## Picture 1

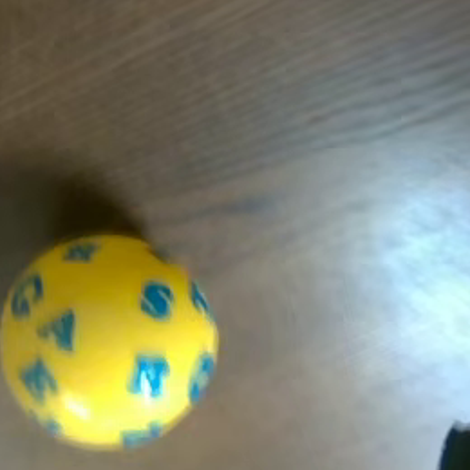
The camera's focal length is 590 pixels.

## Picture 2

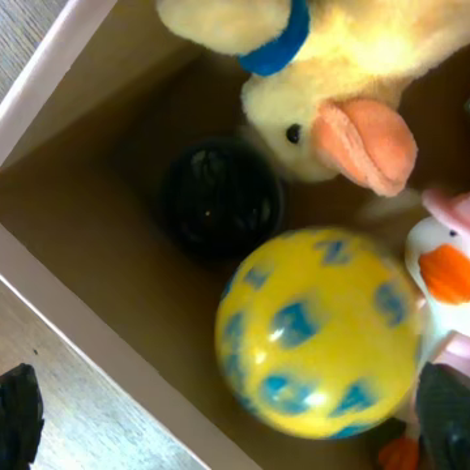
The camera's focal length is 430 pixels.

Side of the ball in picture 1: left.
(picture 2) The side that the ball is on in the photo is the right.
